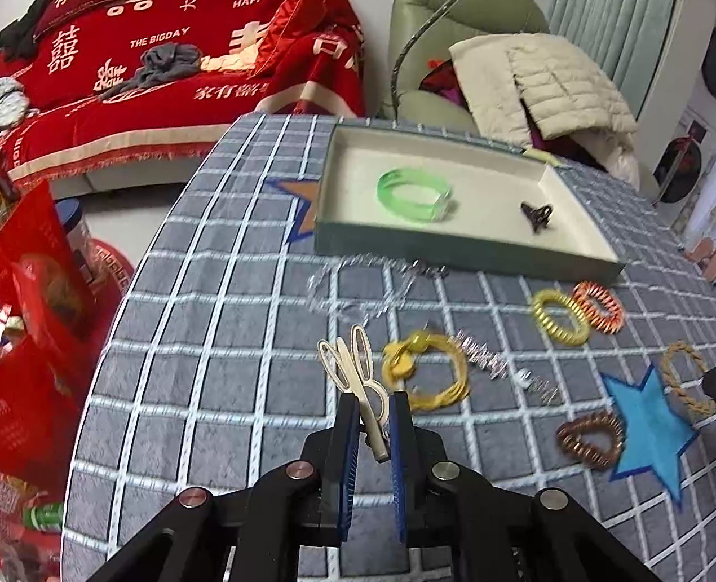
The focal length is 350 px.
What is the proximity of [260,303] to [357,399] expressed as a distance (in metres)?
0.139

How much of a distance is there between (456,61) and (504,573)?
1065 mm

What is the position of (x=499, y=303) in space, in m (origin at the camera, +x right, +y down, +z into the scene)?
(0.110, 0.009, 0.257)

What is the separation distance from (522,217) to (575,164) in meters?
0.331

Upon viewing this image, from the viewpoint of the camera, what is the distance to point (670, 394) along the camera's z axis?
0.206 meters

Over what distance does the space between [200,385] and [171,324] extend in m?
0.054

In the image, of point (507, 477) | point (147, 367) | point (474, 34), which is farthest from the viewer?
point (474, 34)

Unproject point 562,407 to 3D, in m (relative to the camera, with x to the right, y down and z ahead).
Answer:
(0.138, 0.077, 0.196)

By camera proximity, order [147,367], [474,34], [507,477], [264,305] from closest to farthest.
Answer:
[507,477]
[147,367]
[264,305]
[474,34]

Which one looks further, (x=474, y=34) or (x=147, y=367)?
(x=474, y=34)

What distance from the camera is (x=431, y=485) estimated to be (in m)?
0.067

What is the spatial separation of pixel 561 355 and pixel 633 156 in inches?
38.80

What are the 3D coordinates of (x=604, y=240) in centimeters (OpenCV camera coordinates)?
(26.0, -5.8, 30.0)

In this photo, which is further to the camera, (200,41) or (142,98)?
(200,41)

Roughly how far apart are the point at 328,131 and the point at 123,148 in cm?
92.4

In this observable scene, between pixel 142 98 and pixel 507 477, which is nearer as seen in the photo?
pixel 507 477

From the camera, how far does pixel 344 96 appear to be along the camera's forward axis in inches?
34.73

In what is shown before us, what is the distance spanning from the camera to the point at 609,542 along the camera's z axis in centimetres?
3.8

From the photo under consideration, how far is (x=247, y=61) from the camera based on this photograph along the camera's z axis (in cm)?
110.0

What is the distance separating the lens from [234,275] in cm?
24.8

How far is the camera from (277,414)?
7.10 inches

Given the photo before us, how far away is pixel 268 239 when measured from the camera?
10.96 inches

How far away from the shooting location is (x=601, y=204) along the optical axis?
434 millimetres
